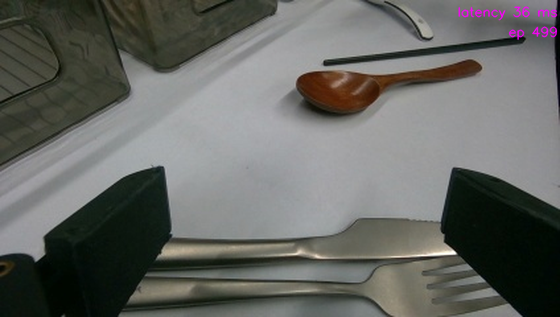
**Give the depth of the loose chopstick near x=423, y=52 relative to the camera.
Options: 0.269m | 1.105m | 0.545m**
0.269m

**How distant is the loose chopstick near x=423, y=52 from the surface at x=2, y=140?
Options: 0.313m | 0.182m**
0.313m

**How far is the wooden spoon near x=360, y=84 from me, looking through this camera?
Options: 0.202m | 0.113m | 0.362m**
0.202m

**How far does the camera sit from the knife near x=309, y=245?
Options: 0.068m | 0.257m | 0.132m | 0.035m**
0.132m

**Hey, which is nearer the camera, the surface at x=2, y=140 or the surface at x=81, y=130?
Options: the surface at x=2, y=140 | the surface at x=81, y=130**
the surface at x=2, y=140

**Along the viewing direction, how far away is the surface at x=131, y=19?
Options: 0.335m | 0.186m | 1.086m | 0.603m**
0.186m

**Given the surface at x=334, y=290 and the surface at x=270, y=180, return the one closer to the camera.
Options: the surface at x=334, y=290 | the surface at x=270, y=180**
the surface at x=334, y=290

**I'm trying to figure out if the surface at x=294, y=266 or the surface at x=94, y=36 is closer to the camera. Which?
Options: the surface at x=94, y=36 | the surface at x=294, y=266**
the surface at x=294, y=266

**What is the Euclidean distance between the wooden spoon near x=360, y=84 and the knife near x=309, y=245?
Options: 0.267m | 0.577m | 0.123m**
0.123m

